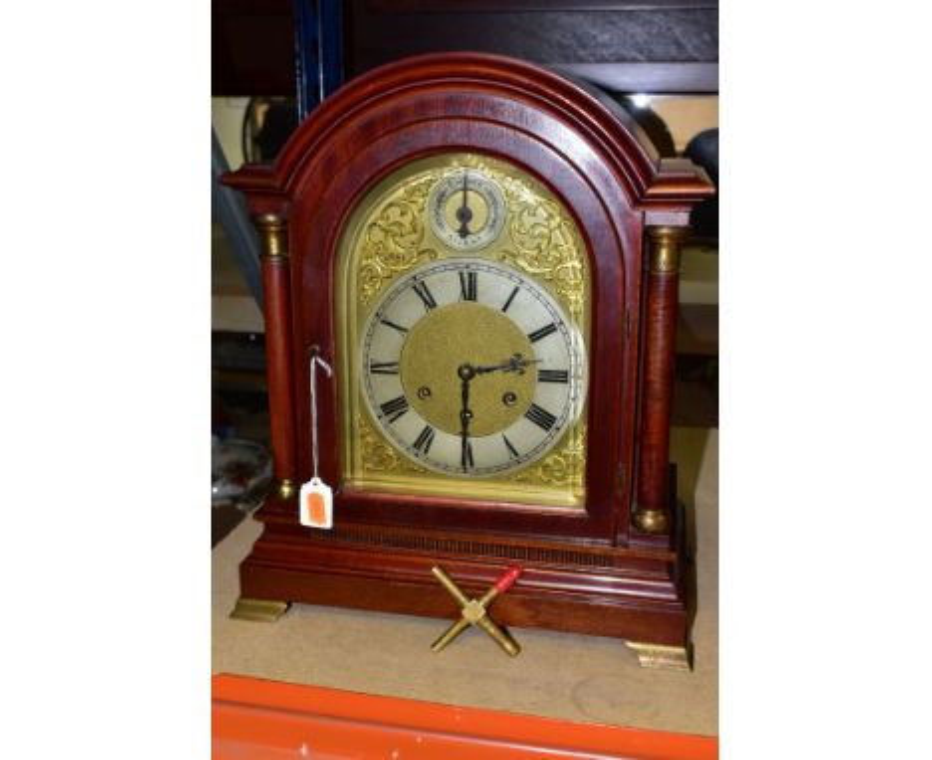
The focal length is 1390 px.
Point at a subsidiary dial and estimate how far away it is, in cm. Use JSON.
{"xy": [466, 209], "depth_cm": 96.2}
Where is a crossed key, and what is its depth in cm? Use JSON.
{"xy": [478, 611], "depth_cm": 97.5}
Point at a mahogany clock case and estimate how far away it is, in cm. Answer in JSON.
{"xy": [620, 357], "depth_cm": 95.3}
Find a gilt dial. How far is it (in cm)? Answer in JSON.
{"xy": [472, 369], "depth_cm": 98.0}
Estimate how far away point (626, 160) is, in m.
0.912
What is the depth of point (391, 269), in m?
0.984
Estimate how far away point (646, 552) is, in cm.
96.9
